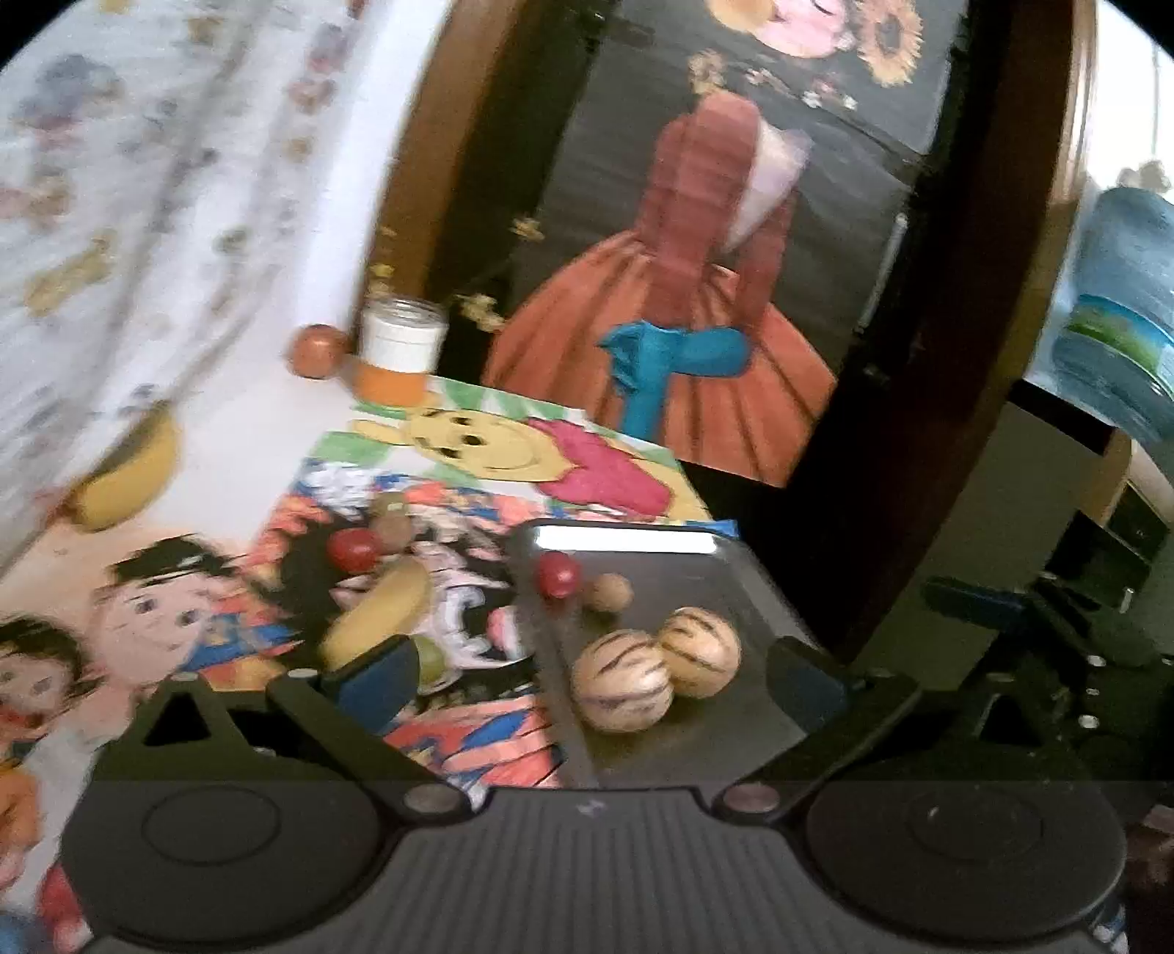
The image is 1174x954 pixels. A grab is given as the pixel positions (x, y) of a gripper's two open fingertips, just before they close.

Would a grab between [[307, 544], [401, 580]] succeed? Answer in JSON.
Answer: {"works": true}

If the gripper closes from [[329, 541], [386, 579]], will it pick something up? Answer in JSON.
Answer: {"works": true}

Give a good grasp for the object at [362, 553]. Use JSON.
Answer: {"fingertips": [[305, 552], [403, 566]]}

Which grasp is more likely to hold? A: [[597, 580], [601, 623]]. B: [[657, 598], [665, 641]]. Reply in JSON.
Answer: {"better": "A", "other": "misses"}

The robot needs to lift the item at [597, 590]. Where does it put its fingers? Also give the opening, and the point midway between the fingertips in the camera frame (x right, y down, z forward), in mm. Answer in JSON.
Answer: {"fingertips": [[574, 602], [637, 606]], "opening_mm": 46, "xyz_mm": [10, 63, 354]}

